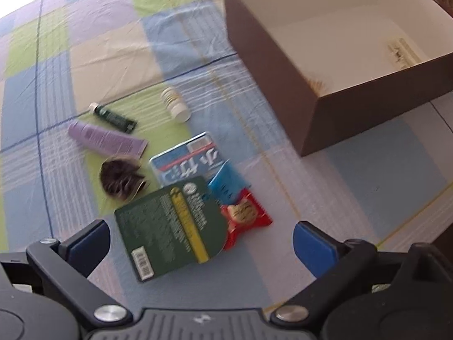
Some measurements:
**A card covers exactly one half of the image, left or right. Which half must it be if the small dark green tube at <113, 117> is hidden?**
left

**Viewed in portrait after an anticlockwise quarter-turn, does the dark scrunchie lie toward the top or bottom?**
bottom

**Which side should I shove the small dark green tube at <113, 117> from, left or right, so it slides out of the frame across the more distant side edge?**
left

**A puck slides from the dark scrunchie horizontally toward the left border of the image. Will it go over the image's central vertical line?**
no

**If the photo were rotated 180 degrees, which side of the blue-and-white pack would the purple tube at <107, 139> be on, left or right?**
right

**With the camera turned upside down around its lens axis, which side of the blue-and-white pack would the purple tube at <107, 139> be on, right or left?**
right

